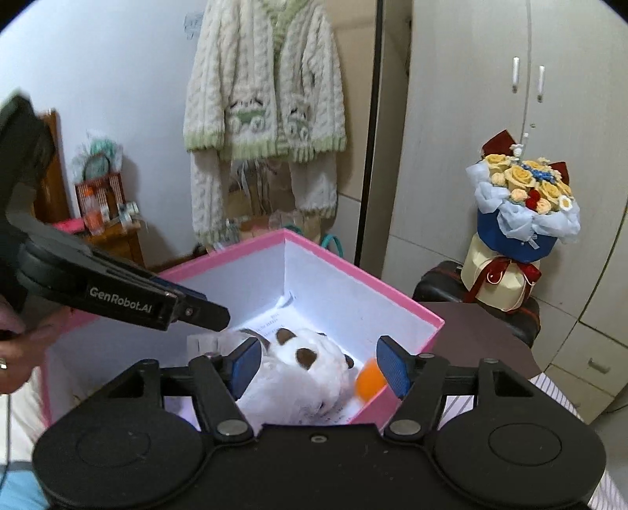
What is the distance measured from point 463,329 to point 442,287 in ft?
1.16

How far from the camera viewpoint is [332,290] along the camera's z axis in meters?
0.30

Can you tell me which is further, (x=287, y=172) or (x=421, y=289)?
(x=287, y=172)

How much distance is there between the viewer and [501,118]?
0.57 metres

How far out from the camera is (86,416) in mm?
47

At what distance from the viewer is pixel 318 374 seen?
23.0 cm

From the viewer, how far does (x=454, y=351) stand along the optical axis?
1.091 ft

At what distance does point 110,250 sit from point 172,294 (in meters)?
1.05

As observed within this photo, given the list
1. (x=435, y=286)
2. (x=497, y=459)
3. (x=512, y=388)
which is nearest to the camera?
(x=497, y=459)

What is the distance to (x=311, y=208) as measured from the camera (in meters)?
1.17

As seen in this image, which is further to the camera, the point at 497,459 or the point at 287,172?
the point at 287,172

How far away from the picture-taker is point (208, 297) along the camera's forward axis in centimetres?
29.2

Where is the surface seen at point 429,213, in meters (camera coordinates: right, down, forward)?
(0.346, -0.197, 0.839)

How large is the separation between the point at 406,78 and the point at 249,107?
0.63m

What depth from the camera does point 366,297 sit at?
0.888 feet

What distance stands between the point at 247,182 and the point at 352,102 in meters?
0.69

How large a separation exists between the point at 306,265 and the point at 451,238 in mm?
662

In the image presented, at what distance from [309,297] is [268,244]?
0.08m

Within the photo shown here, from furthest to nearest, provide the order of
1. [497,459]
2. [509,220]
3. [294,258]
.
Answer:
[509,220] → [294,258] → [497,459]

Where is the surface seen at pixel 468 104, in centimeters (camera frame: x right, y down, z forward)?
(41.0, -46.9, 61.4)

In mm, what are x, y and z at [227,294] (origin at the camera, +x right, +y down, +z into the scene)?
(-98, 19, 310)

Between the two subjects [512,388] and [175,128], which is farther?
[175,128]

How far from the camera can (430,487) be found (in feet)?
0.12
